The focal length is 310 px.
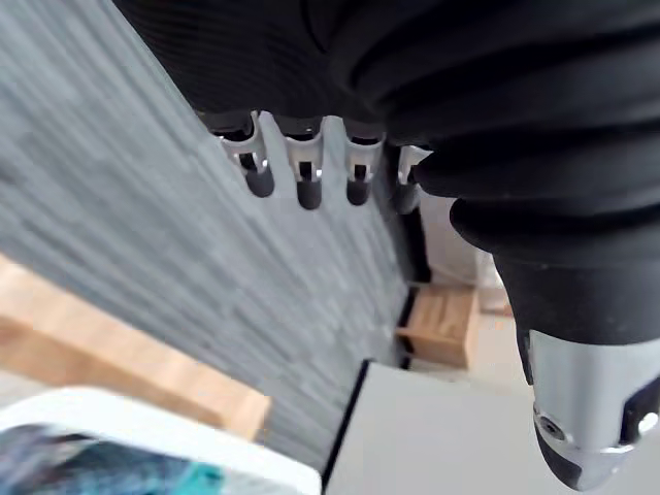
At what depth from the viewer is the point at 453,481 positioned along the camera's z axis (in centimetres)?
121.1

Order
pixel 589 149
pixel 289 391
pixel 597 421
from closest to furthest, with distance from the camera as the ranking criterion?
pixel 589 149 < pixel 597 421 < pixel 289 391

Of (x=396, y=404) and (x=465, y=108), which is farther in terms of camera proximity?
(x=396, y=404)

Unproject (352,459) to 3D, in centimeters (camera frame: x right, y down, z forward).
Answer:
(6.4, 88.8, 137.7)

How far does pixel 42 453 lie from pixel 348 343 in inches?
55.23

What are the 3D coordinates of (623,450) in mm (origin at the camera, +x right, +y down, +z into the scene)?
(110, 74, 118)

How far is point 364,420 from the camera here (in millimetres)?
1464

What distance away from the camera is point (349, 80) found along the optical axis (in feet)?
0.20

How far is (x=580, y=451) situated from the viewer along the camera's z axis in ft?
0.41

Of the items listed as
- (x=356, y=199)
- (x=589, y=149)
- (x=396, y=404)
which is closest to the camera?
(x=589, y=149)

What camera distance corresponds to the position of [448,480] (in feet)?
4.00

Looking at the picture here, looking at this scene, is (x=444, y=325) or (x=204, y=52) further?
(x=444, y=325)

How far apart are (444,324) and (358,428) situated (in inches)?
32.24

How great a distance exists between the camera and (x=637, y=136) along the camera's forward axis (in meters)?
0.04

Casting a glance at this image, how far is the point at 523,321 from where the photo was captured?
0.335 feet

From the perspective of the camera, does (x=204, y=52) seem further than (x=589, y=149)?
Yes

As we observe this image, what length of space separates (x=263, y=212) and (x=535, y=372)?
2.989 ft

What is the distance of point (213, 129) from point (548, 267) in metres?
0.11

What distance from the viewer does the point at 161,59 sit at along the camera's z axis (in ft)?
0.24

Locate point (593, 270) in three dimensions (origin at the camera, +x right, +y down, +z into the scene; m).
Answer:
(0.056, 0.003, 0.068)

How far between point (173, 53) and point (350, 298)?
4.624 ft

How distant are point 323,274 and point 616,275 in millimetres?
1179

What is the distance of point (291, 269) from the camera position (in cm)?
106.8
